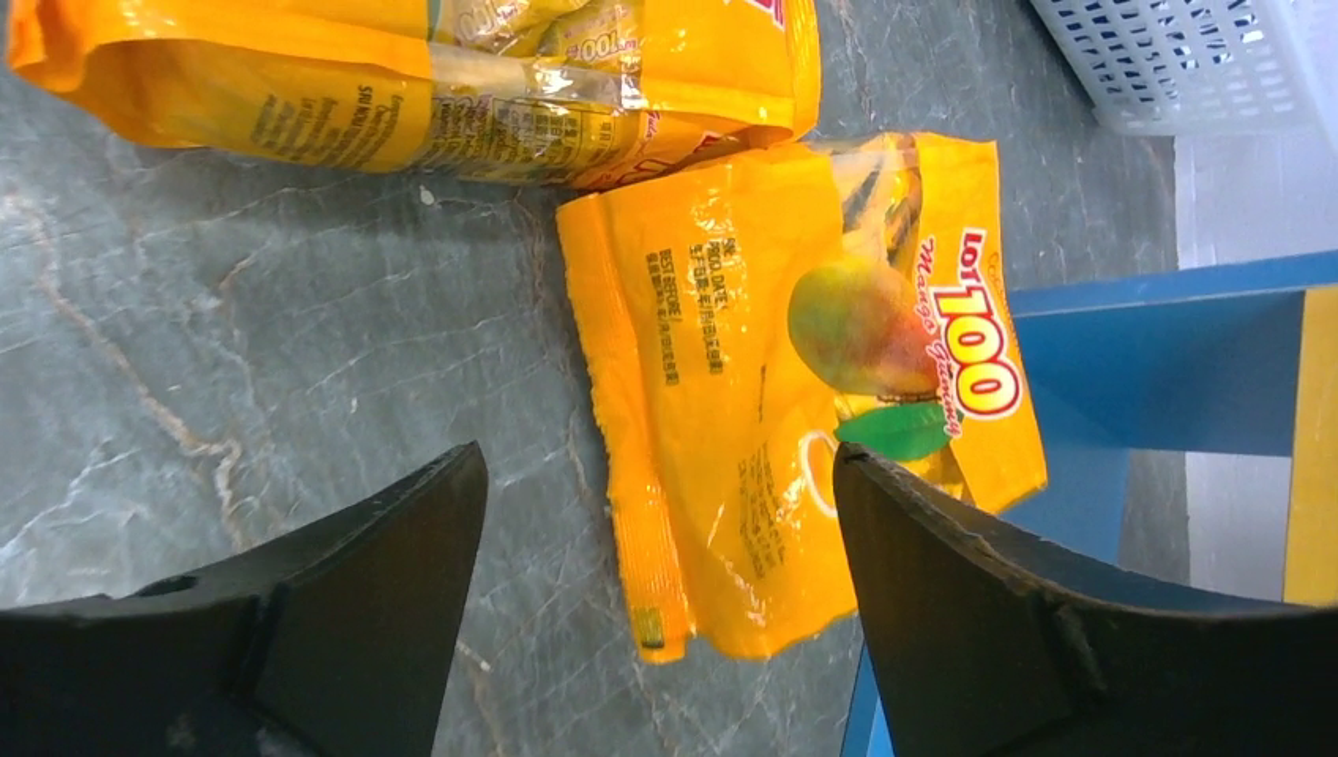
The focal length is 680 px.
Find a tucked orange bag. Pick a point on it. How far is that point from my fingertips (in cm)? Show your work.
Where the fingertips would meet: pixel (658, 457), depth ≈ 15.0 cm
Tucked orange bag: pixel (788, 272), depth ≈ 17.2 cm
Forward = object depth - fingertip depth = 17.2 - 15.0 = 2.2 cm
Right of the fingertips ≈ 3.2 cm
Down from the fingertips ≈ -4.4 cm
Distance = sqrt(forward^2 + right^2 + down^2) = sqrt(2.2^2 + 3.2^2 + (-4.4)^2) = 5.9 cm
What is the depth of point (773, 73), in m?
0.17
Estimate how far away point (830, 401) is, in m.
0.20
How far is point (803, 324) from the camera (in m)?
0.18
